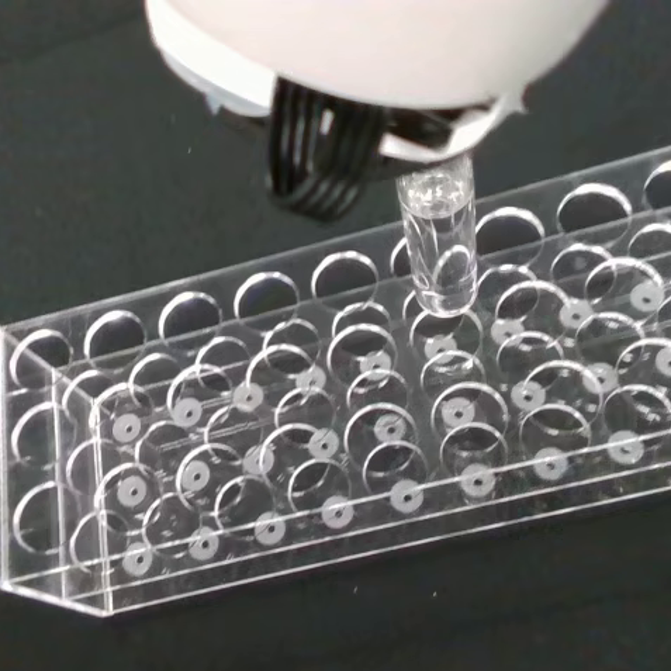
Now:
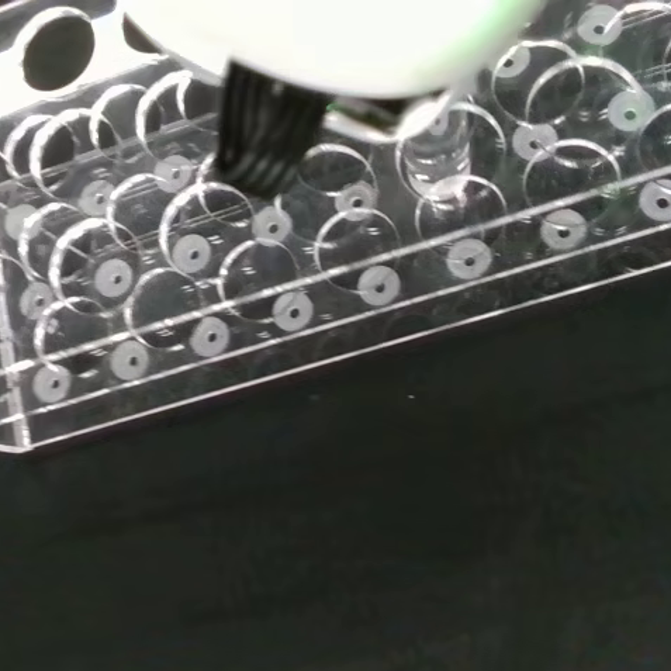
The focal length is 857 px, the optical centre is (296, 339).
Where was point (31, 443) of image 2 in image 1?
[114, 609]
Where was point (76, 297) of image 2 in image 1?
[170, 493]
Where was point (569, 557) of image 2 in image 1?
out of view
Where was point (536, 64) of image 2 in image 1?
[530, 336]
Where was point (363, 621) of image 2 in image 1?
out of view
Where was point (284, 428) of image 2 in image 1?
[326, 610]
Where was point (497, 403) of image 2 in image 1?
[498, 600]
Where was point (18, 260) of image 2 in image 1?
[120, 457]
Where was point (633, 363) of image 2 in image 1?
[605, 575]
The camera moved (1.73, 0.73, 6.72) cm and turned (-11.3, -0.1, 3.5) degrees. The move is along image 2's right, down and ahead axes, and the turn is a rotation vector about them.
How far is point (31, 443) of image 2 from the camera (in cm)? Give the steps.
In image 1: (114, 609)
Lens distortion: small
Without the rotation = (114, 609) rotated by (11.3, 0.1, -3.5) degrees = (134, 442)
Shift in x = 134 - 31 = 103 px
Pixels from centre = 134 - 296 = -162 px
Depth = (focal length · move right - pixels from centre · move ahead) / shift = (857 · 1.73 - (-162) · 6.72) / 103 = (1482.61 - (-1088.64)) / 103 = 2571.25 / 103 = 25.0 cm
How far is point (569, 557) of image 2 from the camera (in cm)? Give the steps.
In image 1: out of view, so can't triangulate
Depth by eye ≈ 20.5 cm
